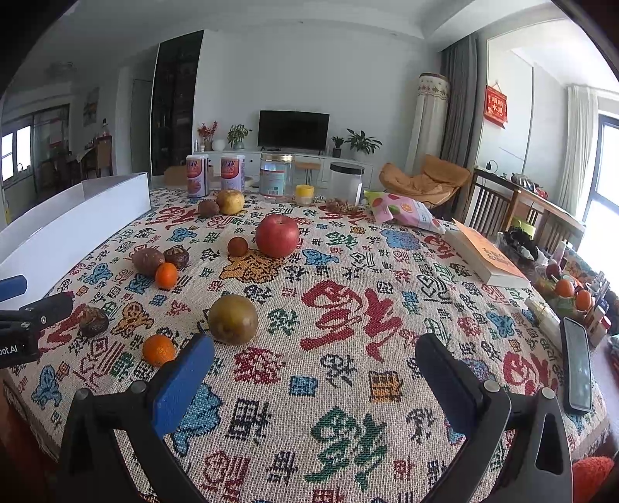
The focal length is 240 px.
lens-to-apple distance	13 inches
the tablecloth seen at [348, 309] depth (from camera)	11 inches
